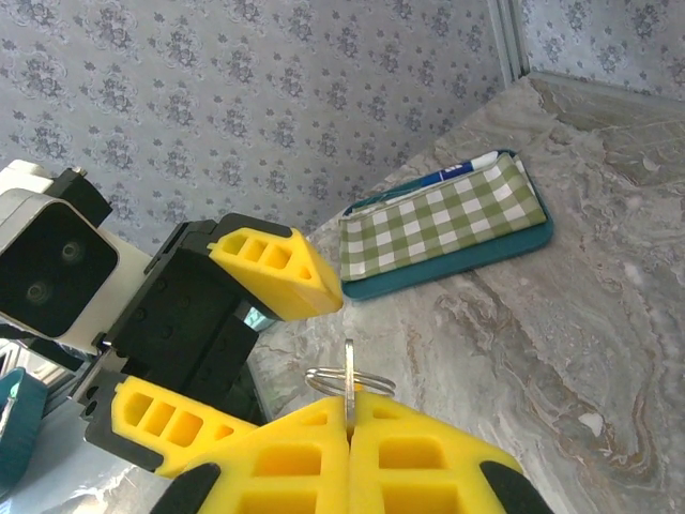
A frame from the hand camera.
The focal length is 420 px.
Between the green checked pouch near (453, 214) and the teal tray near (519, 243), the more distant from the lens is the green checked pouch.
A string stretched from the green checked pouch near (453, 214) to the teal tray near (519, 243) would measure 12cm.
